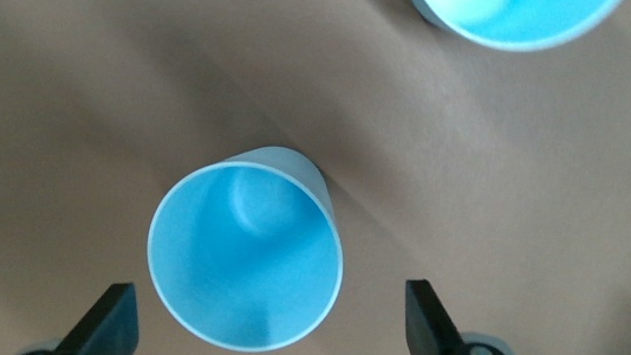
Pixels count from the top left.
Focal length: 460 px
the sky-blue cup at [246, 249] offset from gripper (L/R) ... Left 1.8 centimetres
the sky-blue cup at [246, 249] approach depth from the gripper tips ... 7.6 centimetres
